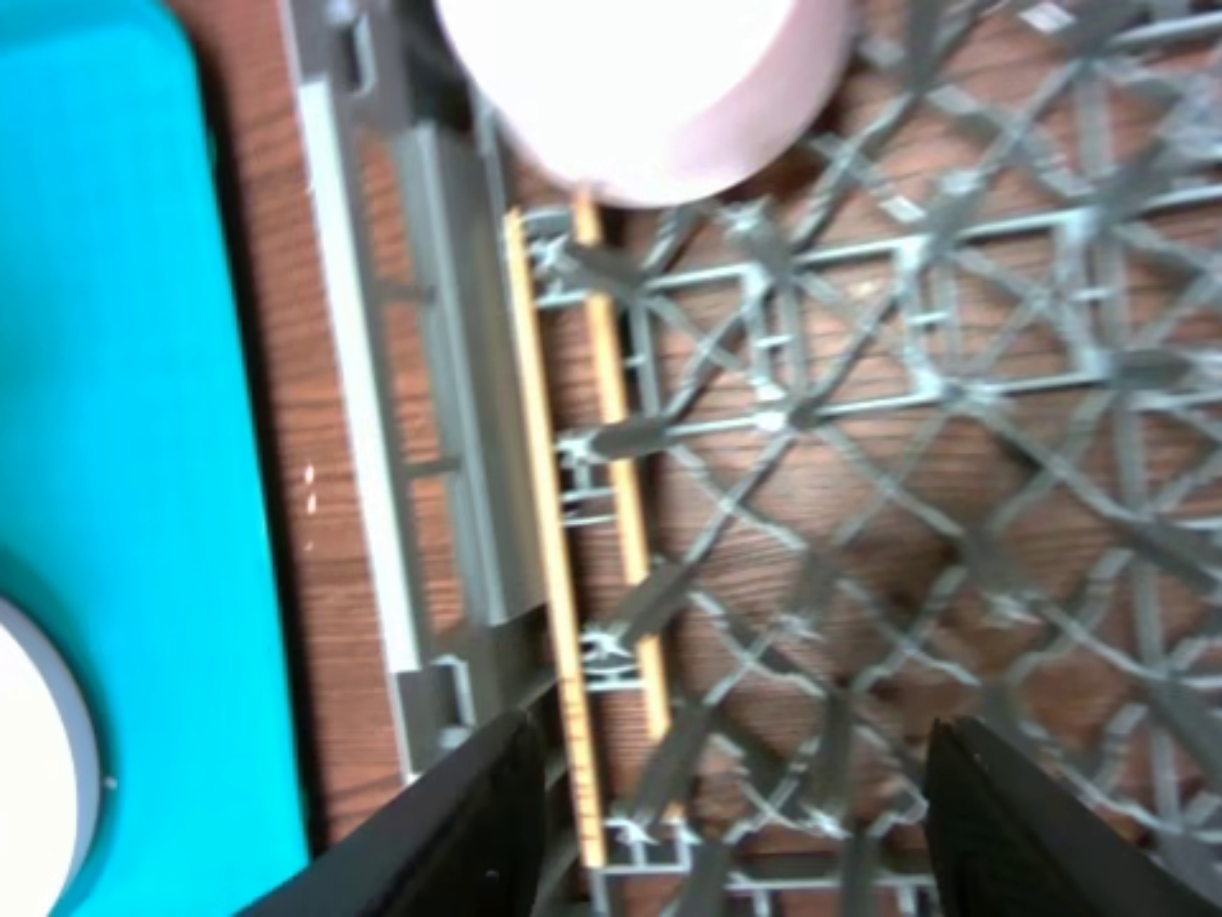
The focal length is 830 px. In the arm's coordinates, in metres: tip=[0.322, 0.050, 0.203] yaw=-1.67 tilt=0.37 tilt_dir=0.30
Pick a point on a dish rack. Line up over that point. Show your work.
Dish rack: pixel (1065, 380)
Spot straight below the gripper: (824, 503)
Gap right in the picture ~ 0.079 m
Gap up in the picture ~ 0.044 m
Picture right, in the arm's axes = (cos(yaw), sin(yaw)) = (cos(-1.67), sin(-1.67)) = (-0.099, -0.995)
Picture up, in the arm's axes = (-sin(yaw), cos(yaw)) = (0.995, -0.099)
Move = gap right * picture right + gap up * picture up = 0.079 * (-0.099, -0.995) + 0.044 * (0.995, -0.099) = (0.036, -0.083) m
Goal = tip + move = (0.322, 0.050) + (0.036, -0.083) = (0.358, -0.033) m
Distance to move = sqrt(0.036**2 + (-0.083)**2) = 0.090 m
Lined up before moving (within 0.02 m)? 0.090 >= 0.02, so no
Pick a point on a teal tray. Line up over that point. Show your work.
Teal tray: pixel (92, 459)
Spot straight below the gripper: (824, 503)
Gap right in the picture ~ -0.317 m
Gap up in the picture ~ 0.011 m
Picture right, in the arm's axes = (cos(yaw), sin(yaw)) = (cos(-1.67), sin(-1.67)) = (-0.099, -0.995)
Picture up, in the arm's axes = (-sin(yaw), cos(yaw)) = (0.995, -0.099)
Move = gap right * picture right + gap up * picture up = -0.317 * (-0.099, -0.995) + 0.011 * (0.995, -0.099) = (0.042, 0.314) m
Goal = tip + move = (0.322, 0.050) + (0.042, 0.314) = (0.364, 0.364) m
Distance to move = sqrt(0.042**2 + 0.314**2) = 0.317 m
Lined up before moving (within 0.02 m)? 0.317 >= 0.02, so no
